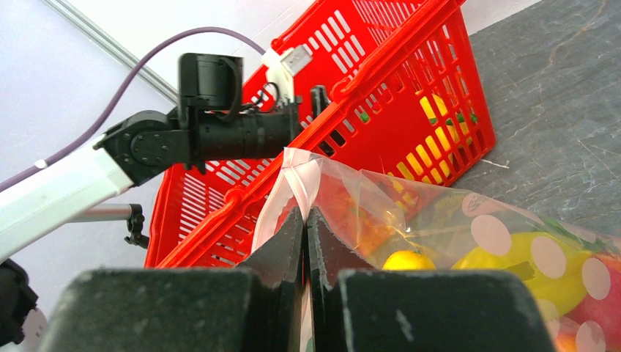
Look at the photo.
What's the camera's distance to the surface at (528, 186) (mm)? 368
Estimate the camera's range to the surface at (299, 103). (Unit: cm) 37.6
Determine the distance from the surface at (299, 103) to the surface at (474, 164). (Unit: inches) 10.0
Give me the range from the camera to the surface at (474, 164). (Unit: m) 0.431
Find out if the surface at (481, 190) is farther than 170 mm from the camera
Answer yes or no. yes
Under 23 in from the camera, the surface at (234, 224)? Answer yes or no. yes
